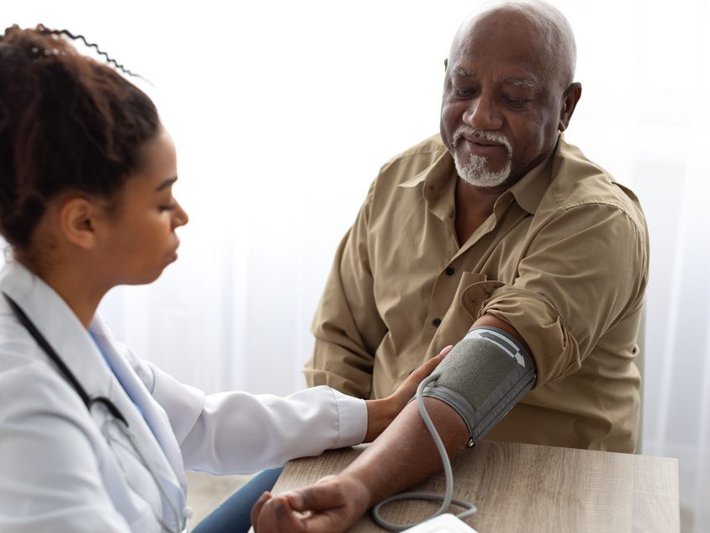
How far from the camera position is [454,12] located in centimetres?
223

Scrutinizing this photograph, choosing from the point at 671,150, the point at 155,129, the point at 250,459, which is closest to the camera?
the point at 155,129

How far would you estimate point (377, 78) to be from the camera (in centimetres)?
233

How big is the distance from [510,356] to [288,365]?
4.48ft

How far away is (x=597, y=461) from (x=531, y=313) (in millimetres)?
220

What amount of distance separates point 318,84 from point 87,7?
2.03 feet

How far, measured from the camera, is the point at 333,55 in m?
2.35

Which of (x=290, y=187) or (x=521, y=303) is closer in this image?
(x=521, y=303)

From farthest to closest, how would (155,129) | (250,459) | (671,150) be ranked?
(671,150)
(250,459)
(155,129)

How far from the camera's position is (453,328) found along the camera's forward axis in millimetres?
1587

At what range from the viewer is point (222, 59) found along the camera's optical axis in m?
2.39

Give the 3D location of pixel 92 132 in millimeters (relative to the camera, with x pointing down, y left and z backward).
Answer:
(-134, 262, -959)

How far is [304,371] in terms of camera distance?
1.79 m

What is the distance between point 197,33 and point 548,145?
43.2 inches

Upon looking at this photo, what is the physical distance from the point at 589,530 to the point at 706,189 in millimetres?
1316

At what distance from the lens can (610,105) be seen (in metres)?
2.23

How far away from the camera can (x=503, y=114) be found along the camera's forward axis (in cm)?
160

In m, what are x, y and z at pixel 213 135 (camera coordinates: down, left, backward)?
(-0.34, 0.36, -2.47)

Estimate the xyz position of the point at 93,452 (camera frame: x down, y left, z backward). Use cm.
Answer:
(19, 27, -100)

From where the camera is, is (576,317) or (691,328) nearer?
(576,317)

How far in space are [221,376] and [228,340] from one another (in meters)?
0.10

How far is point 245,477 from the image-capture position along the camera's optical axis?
272cm

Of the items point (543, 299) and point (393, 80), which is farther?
point (393, 80)
